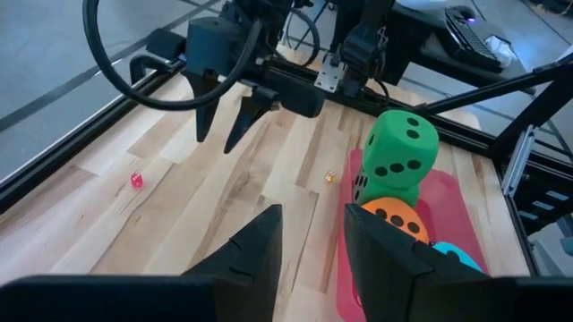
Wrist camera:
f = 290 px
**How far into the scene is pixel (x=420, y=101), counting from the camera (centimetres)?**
74.5 cm

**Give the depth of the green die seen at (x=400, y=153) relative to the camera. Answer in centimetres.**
35.4 cm

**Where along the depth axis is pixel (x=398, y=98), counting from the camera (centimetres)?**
72.8 cm

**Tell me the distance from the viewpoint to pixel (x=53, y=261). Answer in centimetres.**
32.4 cm

